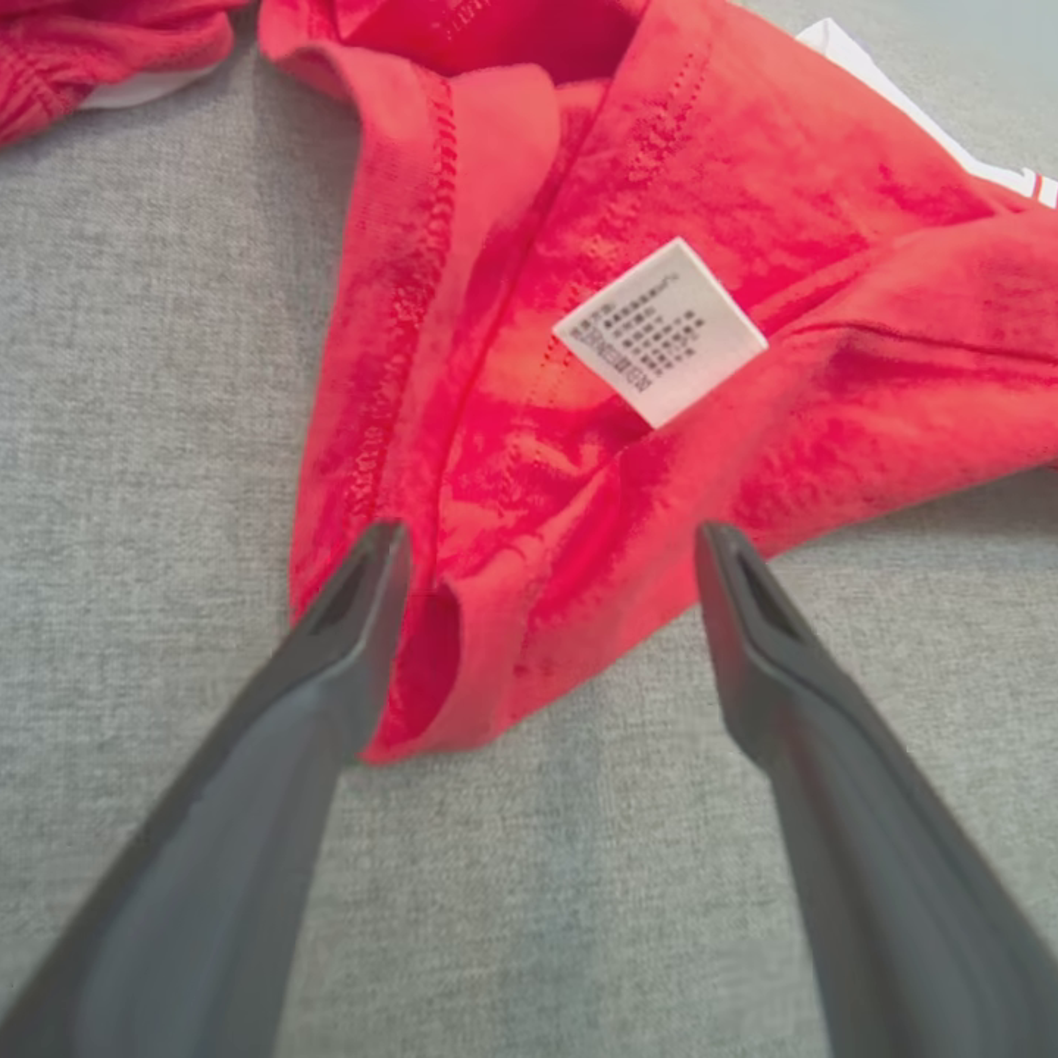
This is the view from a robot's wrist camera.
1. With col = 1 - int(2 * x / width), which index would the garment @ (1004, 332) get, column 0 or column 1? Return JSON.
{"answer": "column 0"}
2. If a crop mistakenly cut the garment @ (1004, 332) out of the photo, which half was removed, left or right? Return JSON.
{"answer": "right"}
